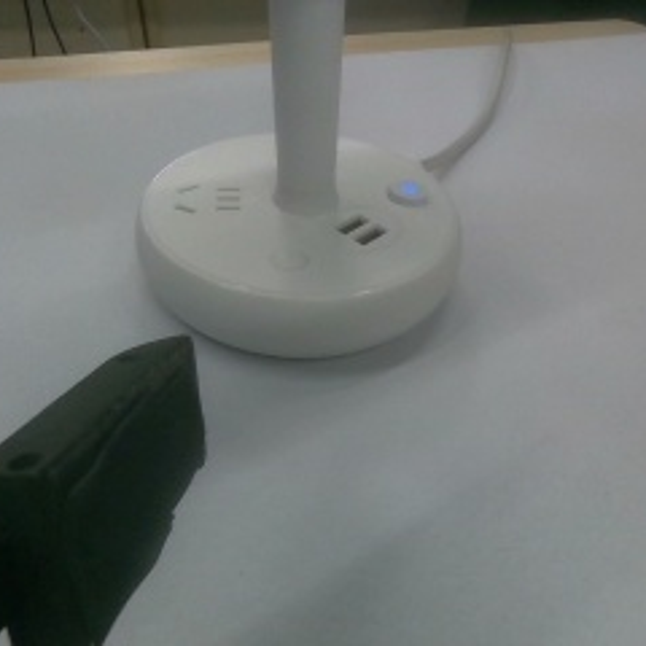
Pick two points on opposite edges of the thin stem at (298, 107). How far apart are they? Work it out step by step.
Actual size ≈ 2.0 cm
Endpoints: (275, 107), (337, 107)
Size in pixels = 337 - 275 = 62 px
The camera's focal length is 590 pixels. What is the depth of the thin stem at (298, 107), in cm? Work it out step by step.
Distance = focal length × actual size / size in pixels = 590 × 2.0 / 62 = 19.0 cm
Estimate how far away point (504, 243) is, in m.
0.265
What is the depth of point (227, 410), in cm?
17.8
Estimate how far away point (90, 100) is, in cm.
31.7
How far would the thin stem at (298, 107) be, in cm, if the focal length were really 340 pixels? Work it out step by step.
Distance = focal length × actual size / size in pixels = 340 × 2.0 / 62 = 11.0 cm
